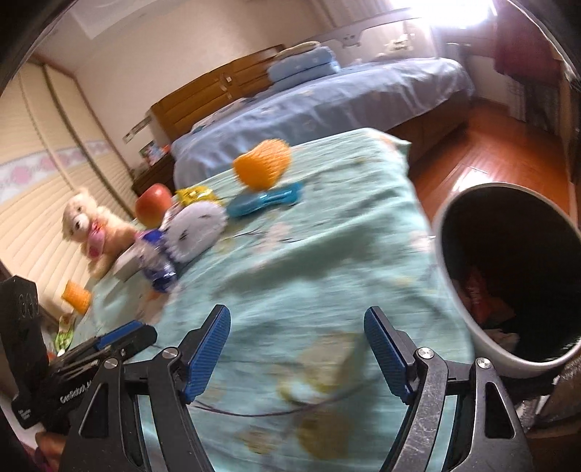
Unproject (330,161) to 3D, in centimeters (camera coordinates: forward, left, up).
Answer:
(28.5, -4.9, 12.0)

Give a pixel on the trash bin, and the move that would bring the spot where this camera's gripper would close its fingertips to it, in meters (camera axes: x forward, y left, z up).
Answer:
(453, 290), offset (-0.004, -0.109, 0.008)

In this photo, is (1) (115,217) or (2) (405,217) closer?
(2) (405,217)

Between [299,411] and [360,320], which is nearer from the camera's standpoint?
[299,411]

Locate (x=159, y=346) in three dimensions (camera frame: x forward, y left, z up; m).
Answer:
(0.180, 0.136, -0.097)

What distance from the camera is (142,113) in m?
1.658

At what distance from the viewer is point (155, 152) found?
1.785m

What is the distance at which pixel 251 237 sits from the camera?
23.7 centimetres

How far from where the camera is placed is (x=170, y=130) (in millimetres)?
1856

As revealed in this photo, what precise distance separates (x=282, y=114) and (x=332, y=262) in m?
0.545

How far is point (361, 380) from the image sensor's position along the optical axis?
3.96 inches

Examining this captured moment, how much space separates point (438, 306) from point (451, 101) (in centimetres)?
139.3

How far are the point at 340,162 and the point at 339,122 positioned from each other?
0.436m

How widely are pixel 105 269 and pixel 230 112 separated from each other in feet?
6.174

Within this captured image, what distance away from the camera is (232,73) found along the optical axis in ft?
6.149

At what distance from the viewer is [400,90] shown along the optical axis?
0.638 metres

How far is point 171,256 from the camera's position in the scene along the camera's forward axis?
233mm

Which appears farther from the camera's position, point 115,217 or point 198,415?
point 115,217
